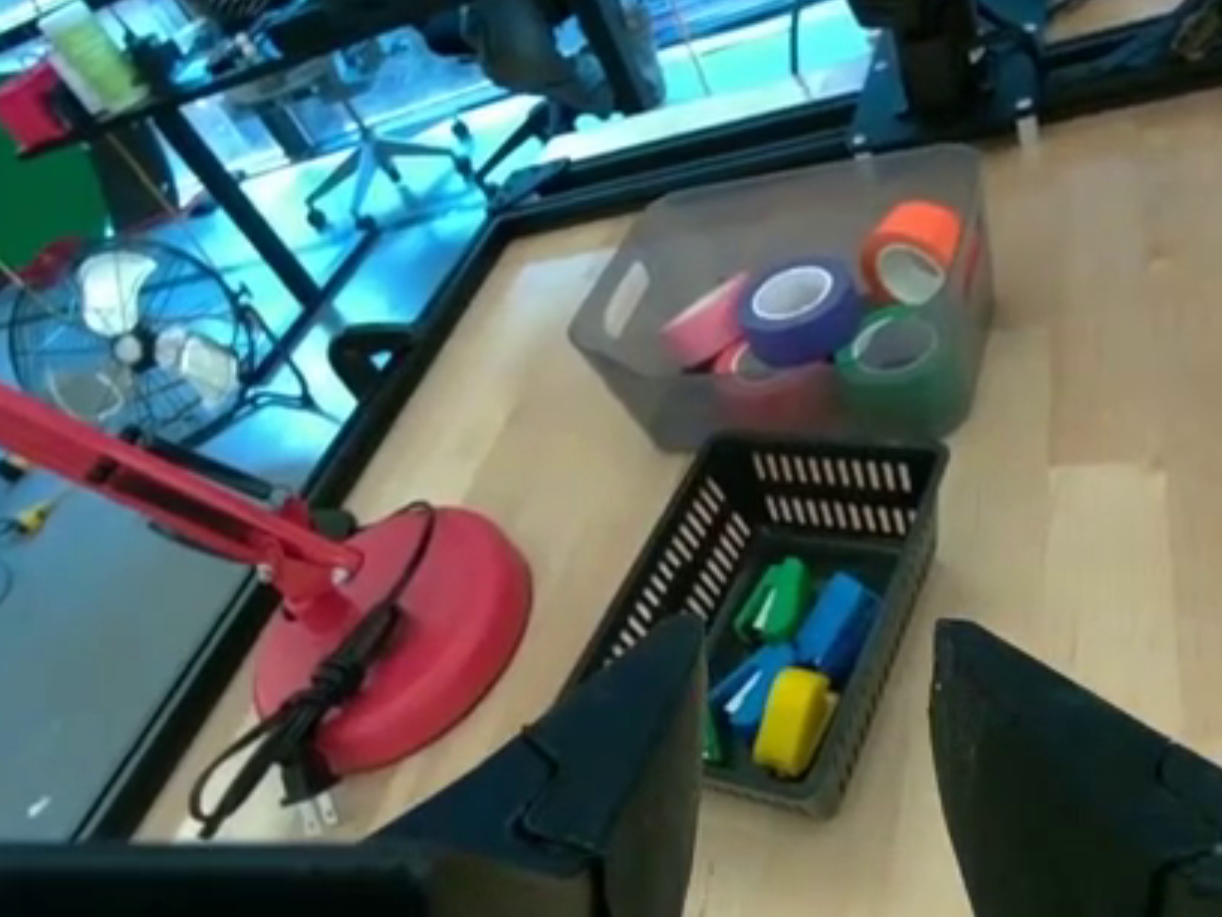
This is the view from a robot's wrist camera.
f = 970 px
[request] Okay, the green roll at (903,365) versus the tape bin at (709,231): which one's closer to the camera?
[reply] The green roll
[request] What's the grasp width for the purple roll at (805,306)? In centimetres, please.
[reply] Approx. 6 cm
